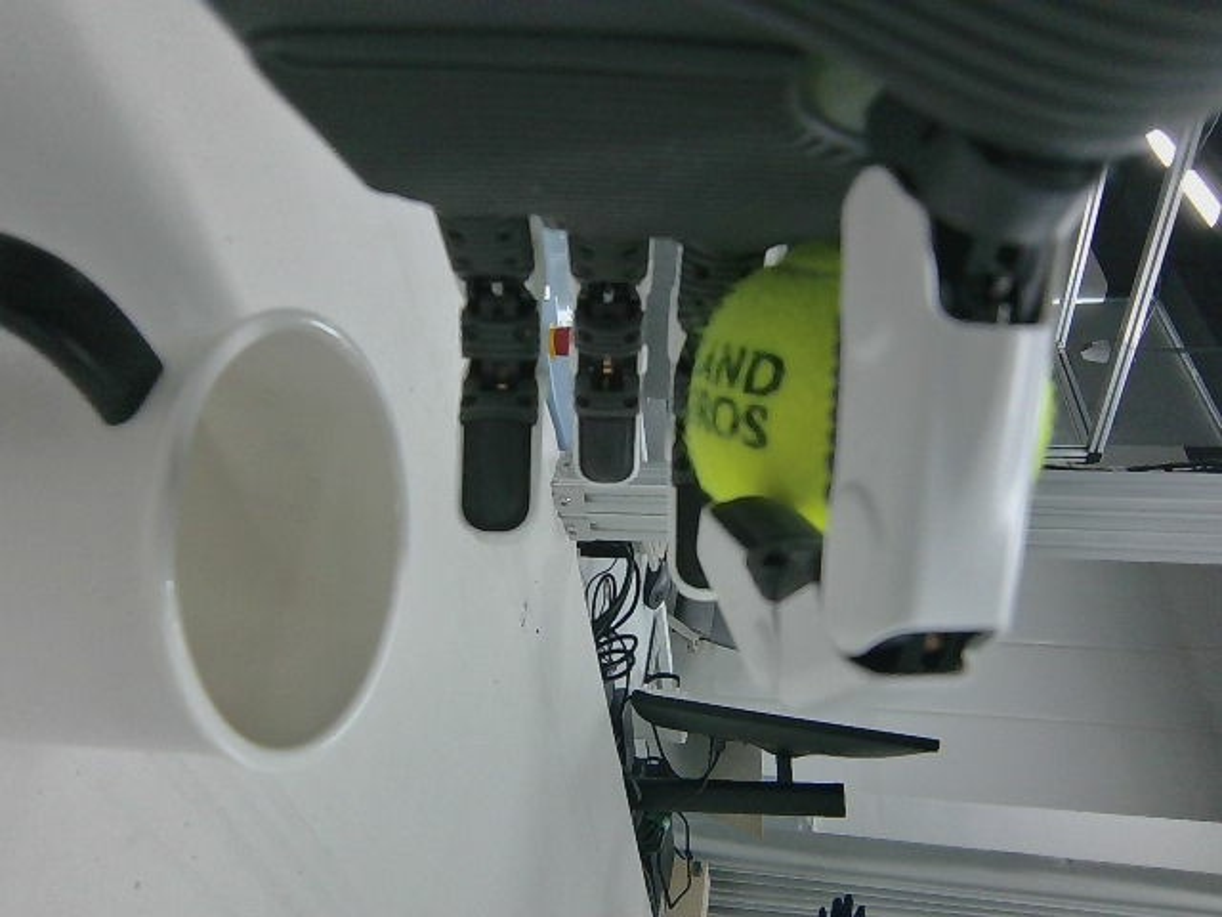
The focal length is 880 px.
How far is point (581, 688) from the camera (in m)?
0.79
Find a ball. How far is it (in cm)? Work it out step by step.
Location: (760, 396)
Edges: (755, 494), (772, 267)
Size in the image = √((772 - 755)² + (494 - 267)²) = 228 px
Physical size ≈ 3.1 cm
Depth = focal length × physical size / size in the image = 880 × 3.1 / 228 = 12.0 cm
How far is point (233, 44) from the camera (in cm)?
29.8
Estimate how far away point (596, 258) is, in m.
0.16
